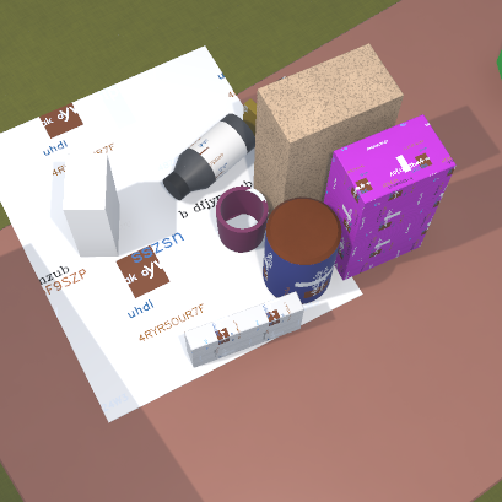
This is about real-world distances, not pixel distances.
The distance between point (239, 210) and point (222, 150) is 0.068 metres.
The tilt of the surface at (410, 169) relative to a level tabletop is 0 degrees.
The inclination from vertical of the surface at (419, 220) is 0 degrees.
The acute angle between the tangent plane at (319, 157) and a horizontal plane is 90 degrees.
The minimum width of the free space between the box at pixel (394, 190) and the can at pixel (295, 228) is 0.005 metres.
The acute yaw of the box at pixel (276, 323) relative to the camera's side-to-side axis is 22 degrees.
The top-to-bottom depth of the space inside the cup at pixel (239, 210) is 0.050 metres.
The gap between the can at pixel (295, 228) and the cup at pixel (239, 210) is 0.014 metres.
